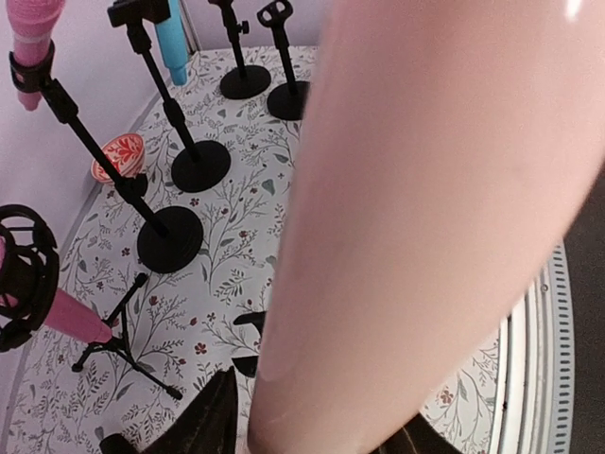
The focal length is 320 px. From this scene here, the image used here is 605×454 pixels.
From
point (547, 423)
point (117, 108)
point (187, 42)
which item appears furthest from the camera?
point (187, 42)

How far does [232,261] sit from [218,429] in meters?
0.392

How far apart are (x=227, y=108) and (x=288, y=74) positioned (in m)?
0.155

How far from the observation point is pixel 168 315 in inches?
16.20

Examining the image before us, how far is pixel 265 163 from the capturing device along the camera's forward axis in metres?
0.532

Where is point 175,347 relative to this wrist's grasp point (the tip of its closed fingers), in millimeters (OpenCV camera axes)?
(-166, 115, 294)

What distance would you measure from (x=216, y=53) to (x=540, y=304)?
35.15 inches

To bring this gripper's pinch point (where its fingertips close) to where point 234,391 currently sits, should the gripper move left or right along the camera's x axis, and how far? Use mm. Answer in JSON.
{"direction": "left", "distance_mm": 18}

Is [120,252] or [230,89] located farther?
[230,89]

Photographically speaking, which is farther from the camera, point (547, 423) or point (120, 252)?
point (120, 252)

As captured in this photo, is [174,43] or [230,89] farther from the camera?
[230,89]

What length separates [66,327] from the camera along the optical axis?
0.201 meters

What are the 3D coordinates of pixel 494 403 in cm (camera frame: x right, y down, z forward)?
(23.8, 22.0, 30.1)

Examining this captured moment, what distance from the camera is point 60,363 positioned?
380 millimetres

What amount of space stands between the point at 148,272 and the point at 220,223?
13.5 centimetres

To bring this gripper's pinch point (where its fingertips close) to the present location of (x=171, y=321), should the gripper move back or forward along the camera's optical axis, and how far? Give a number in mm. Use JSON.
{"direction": "forward", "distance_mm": 313}

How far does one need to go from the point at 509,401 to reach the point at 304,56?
2.546 ft

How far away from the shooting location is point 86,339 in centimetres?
23.1

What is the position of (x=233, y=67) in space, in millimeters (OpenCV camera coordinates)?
(-159, -375, 708)

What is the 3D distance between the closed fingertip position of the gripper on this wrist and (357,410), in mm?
44

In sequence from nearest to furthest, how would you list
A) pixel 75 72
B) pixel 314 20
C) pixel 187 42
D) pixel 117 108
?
pixel 75 72, pixel 117 108, pixel 314 20, pixel 187 42

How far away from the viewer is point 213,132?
1.929 feet

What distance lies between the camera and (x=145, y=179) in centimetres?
35.3

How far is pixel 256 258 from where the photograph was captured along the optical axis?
0.442 m

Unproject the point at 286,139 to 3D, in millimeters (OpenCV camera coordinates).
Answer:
(-23, -147, 555)

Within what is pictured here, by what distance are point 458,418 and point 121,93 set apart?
0.845 meters

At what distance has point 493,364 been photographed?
32.6 centimetres
